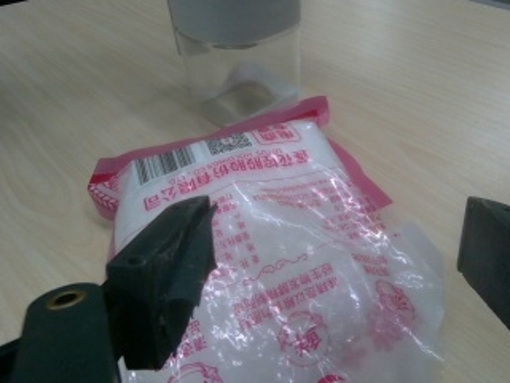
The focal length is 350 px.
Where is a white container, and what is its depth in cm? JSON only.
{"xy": [238, 35], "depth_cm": 20.7}
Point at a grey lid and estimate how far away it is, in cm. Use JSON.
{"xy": [219, 21], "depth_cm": 20.2}
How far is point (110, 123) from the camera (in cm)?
26.9
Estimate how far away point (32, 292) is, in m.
0.173
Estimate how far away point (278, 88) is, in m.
0.250
